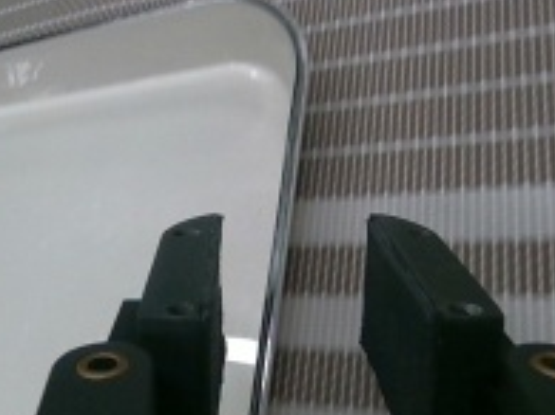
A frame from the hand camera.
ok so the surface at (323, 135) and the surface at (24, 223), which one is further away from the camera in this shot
surface at (24, 223)

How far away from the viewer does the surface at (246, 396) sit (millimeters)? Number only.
124

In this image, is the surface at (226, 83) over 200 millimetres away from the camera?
no

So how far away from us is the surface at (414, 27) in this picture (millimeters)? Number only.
147

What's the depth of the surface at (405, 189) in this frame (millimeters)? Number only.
130

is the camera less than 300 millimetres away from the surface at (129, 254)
yes

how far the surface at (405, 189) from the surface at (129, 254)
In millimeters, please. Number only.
68

